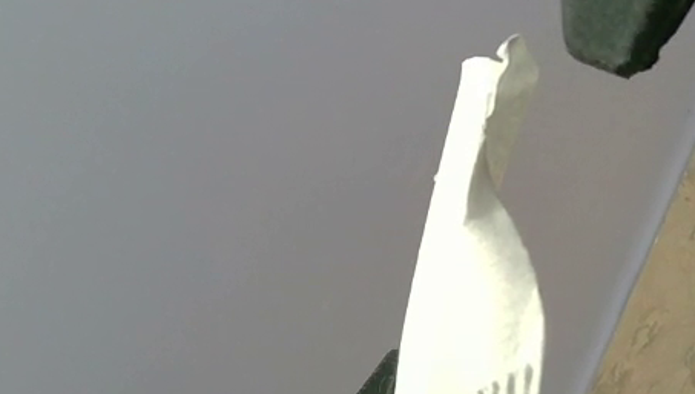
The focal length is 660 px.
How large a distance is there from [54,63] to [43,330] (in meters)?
0.239

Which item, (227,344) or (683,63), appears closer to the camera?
(227,344)

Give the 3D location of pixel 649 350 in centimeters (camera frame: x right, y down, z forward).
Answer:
(30.6, 15.5, 62.1)

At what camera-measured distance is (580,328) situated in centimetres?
72.3

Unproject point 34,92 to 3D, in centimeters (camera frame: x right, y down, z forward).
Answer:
(-27.3, -9.0, 64.3)

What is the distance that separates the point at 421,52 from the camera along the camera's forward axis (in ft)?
2.415

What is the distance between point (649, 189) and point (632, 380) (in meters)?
0.257

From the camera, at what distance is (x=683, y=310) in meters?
0.606

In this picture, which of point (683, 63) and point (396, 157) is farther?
point (683, 63)

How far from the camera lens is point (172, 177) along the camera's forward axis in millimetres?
664

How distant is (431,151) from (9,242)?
0.408 m

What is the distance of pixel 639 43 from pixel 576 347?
71.4cm

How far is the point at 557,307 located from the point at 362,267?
231 mm

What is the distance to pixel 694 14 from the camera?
0.816 m

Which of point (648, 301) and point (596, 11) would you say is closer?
point (596, 11)

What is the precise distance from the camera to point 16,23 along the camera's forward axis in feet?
2.111

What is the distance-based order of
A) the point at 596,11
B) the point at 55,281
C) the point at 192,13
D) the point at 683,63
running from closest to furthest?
the point at 596,11 → the point at 55,281 → the point at 192,13 → the point at 683,63

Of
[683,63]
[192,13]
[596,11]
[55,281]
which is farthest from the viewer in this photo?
[683,63]

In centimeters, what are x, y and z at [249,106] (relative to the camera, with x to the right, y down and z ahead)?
(-9.4, -8.8, 68.9)

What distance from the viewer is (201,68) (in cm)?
68.1

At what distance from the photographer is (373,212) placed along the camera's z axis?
700mm

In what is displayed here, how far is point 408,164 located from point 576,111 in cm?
22.1

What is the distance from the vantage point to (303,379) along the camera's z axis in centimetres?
66.6
